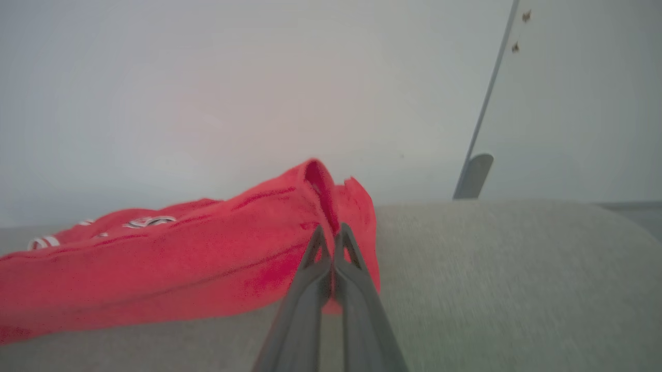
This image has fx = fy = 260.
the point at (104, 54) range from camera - 307mm
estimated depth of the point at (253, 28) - 290mm
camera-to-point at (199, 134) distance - 395mm
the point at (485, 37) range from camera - 300mm
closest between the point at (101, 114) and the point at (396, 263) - the point at (396, 263)
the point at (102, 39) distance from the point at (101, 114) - 123mm
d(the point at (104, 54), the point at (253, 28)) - 199mm
